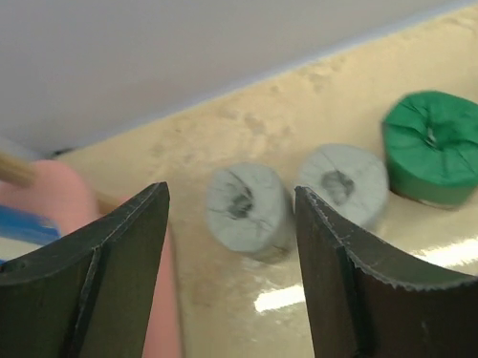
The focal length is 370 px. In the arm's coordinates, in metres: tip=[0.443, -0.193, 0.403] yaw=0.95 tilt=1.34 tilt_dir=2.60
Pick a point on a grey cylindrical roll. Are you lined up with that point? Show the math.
Grey cylindrical roll: pixel (249, 214)
Spot straight below the gripper: (338, 283)
Error right in the picture: about -0.079 m
Error up in the picture: about 0.067 m
Picture right, in the arm's axes = (cos(yaw), sin(yaw)) = (cos(0.95), sin(0.95)) = (0.582, 0.813)
Picture up, in the arm's axes = (-sin(yaw), cos(yaw)) = (-0.813, 0.582)
Move = error right * picture right + error up * picture up = -0.079 * (0.582, 0.813) + 0.067 * (-0.813, 0.582) = (-0.100, -0.025) m
Target = tip + move = (0.443, -0.193) + (-0.100, -0.025) = (0.343, -0.218) m
Length of the move = sqrt((-0.100)^2 + (-0.025)^2) = 0.103 m
Lined up (within 0.02 m)? 0.103 >= 0.02, so no
